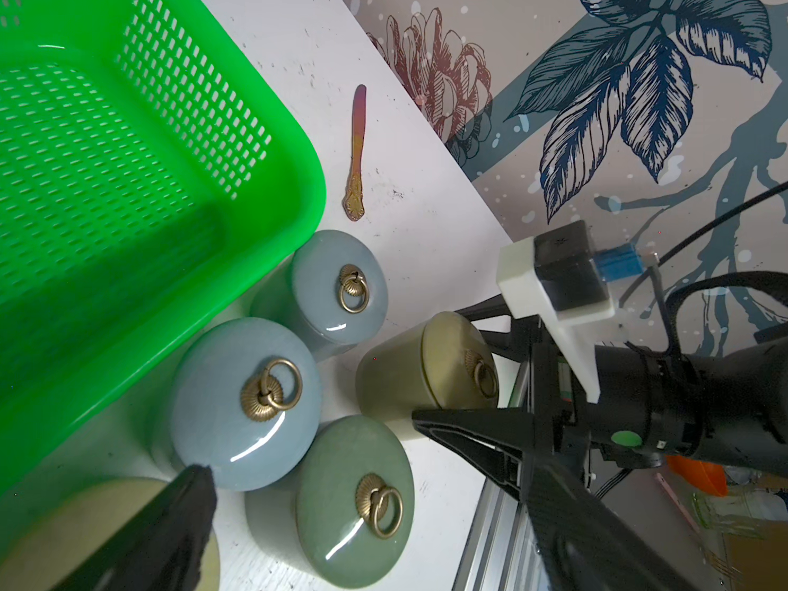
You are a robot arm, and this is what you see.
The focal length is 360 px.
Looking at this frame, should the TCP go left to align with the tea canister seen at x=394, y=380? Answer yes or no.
No
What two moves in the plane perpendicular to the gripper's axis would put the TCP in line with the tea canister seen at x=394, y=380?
Right 1.4 centimetres, down 9.4 centimetres
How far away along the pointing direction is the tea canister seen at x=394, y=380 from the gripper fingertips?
13.8 centimetres
